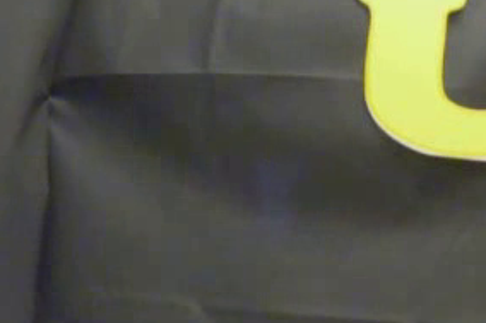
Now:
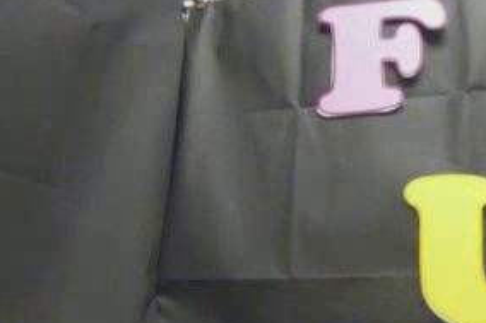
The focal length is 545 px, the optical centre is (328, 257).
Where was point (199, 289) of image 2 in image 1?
[99, 89]
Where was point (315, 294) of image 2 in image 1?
[235, 104]
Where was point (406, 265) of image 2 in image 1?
[349, 67]
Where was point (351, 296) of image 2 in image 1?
[280, 101]
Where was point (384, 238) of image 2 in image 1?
[326, 35]
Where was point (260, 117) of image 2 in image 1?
out of view
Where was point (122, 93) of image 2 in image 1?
out of view
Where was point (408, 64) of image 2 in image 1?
out of view
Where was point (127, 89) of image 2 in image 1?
out of view
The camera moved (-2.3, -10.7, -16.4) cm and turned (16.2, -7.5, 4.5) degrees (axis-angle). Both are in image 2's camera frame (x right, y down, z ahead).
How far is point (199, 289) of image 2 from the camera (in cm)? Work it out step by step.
Match in image 1: (99, 89)
Lens distortion: too large to triangulate
Estimated depth ≈ 115.1 cm
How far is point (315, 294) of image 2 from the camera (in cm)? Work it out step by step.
Match in image 1: (235, 104)
Lens distortion: too large to triangulate
Estimated depth ≈ 105.4 cm
